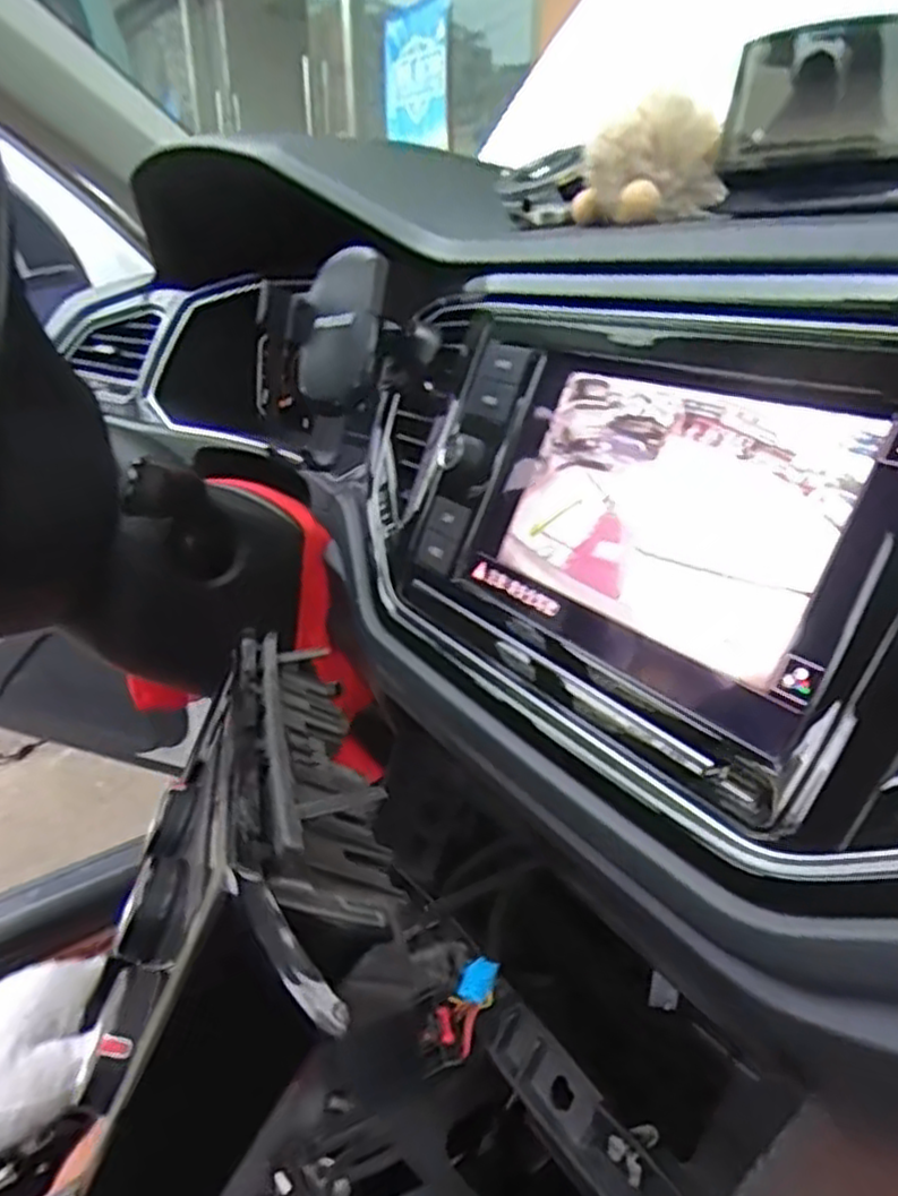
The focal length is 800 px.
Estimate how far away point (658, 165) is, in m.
0.341
